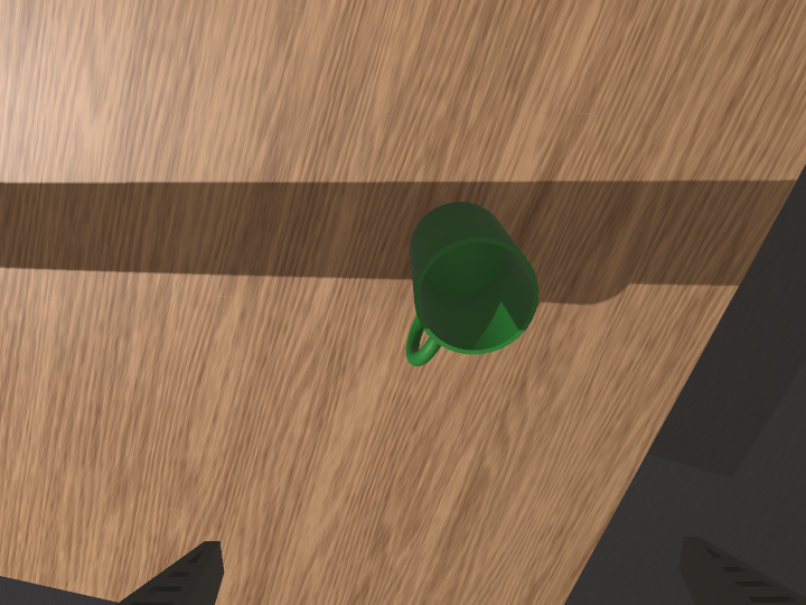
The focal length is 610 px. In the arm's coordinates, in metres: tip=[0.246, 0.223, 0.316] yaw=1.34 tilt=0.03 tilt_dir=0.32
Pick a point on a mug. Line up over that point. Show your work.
Mug: pixel (467, 284)
Spot straight below the gripper: (410, 219)
Offset right in the image ≈ 0.045 m
Offset up in the image ≈ -0.051 m
Image right, in the arm's axes = (cos(yaw), sin(yaw)) = (cos(1.34), sin(1.34)) = (0.229, 0.973)
Image up, in the arm's axes = (-sin(yaw), cos(yaw)) = (-0.973, 0.229)
Move = offset right × image right + offset up × image up = 0.045 × (0.229, 0.973) + (-0.051) × (-0.973, 0.229) = (0.060, 0.032) m
New position = tip + move = (0.246, 0.223) + (0.060, 0.032) = (0.306, 0.255) m
Distance to move = √(0.060² + 0.032²) = 0.068 m
Lined up already (within 0.02 m)? 0.068 ≥ 0.02, so no
